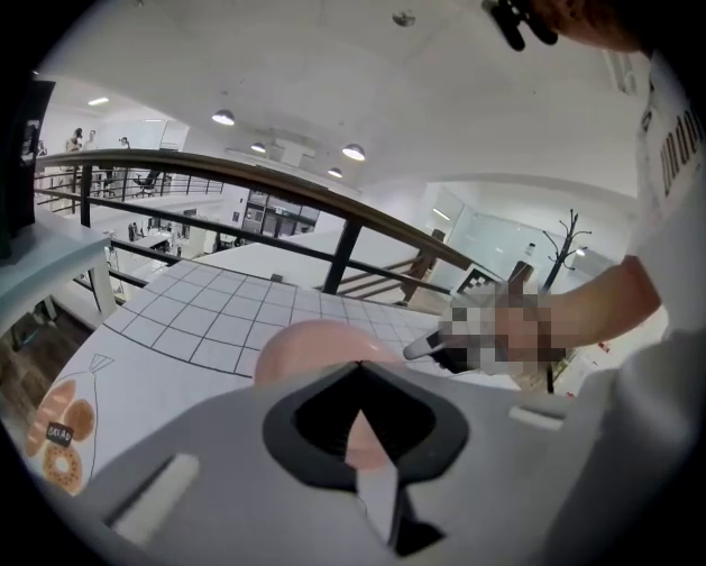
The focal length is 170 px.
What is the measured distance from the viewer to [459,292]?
226 mm

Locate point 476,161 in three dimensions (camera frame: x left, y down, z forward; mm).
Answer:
(-1686, -1656, 1675)

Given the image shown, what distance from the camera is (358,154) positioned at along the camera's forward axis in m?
3.096

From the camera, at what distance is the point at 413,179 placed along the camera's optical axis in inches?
122.75

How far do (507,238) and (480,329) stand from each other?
4.018 metres

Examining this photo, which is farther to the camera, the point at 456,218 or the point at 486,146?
the point at 456,218

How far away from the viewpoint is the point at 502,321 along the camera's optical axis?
184 mm

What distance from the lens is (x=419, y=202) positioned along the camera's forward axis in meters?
3.093

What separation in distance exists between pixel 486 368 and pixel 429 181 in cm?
352.2

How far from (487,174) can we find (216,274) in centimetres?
274.2

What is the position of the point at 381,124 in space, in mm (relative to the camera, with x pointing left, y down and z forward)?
(-624, -3524, 2858)

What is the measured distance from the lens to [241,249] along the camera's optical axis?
1898mm

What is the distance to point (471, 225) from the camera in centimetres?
353.2

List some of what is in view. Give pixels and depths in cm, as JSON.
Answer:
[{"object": "pink plate", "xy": [312, 347], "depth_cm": 28.0}]

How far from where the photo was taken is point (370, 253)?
2.355 m

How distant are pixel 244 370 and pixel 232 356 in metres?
0.029

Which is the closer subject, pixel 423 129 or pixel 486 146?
pixel 486 146

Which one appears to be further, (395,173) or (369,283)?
(395,173)
